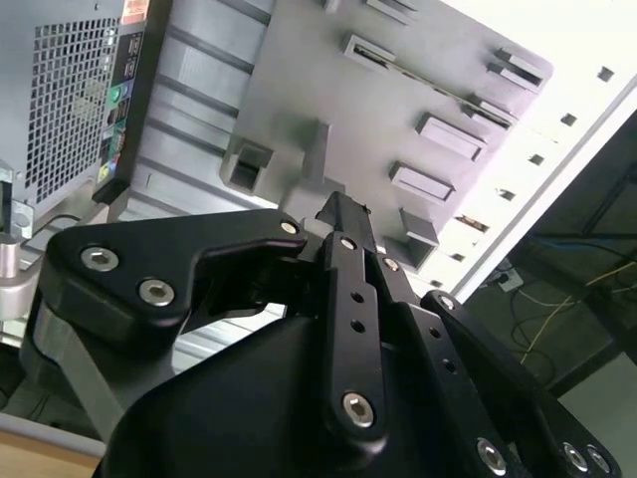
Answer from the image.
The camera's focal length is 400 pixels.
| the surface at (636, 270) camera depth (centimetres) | 135 |
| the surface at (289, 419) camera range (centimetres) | 7 |
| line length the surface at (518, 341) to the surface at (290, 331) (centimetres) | 176 |
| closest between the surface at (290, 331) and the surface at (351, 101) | surface at (290, 331) |
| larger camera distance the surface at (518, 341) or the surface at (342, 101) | surface at (518, 341) |
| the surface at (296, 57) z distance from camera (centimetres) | 31 |
